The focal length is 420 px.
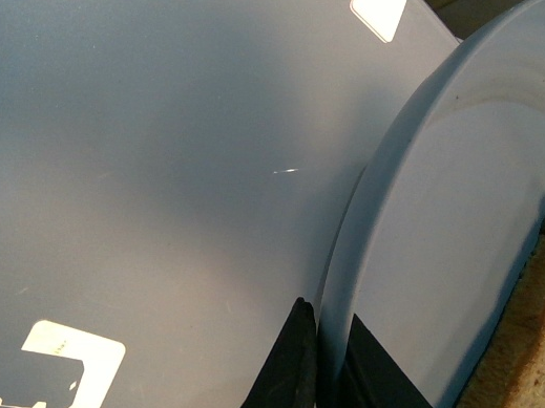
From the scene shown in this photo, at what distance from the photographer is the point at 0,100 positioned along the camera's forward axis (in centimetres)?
28.8

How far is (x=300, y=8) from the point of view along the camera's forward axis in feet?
1.394

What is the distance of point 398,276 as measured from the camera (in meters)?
0.121

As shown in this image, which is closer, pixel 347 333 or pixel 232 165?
pixel 347 333

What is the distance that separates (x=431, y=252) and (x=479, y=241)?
2.4 centimetres

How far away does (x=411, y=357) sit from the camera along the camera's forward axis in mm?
127

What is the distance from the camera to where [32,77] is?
29.9cm

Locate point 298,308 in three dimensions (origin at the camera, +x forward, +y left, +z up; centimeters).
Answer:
(8.8, -0.6, -2.2)

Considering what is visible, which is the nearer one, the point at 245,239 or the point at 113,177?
the point at 113,177

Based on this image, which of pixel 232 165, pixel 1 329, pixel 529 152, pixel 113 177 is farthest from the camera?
pixel 232 165

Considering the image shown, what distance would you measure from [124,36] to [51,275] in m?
0.190

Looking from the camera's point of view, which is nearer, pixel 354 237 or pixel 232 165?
pixel 354 237

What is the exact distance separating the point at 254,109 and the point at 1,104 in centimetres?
19.7

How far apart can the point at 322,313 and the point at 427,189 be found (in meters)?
0.058

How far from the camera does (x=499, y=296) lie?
146 millimetres

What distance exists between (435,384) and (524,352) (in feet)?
0.101

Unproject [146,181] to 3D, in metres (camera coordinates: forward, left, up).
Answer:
(0.337, 0.100, 0.017)

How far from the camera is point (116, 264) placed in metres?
0.320

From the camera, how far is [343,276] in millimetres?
85

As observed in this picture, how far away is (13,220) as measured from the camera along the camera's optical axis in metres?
0.288

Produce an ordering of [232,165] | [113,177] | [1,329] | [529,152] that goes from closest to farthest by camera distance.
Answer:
[529,152]
[1,329]
[113,177]
[232,165]

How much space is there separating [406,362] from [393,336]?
12 mm

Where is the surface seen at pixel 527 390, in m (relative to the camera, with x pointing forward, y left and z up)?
(0.127, -0.081, -0.059)
